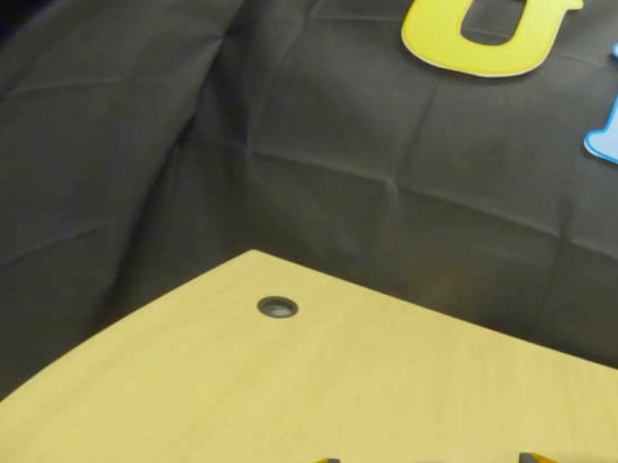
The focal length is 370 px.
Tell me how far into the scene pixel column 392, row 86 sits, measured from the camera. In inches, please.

27.0 inches

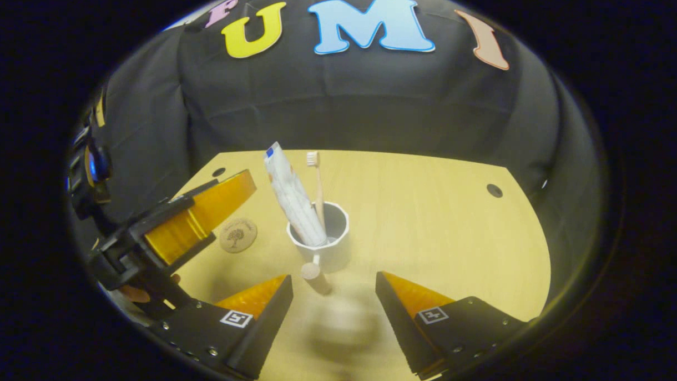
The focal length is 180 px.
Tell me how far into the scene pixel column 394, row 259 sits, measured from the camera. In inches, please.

10.4 inches

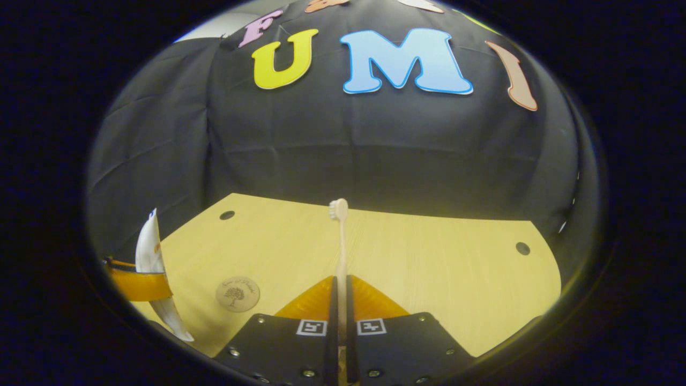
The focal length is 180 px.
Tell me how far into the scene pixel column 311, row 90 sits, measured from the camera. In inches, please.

16.9 inches

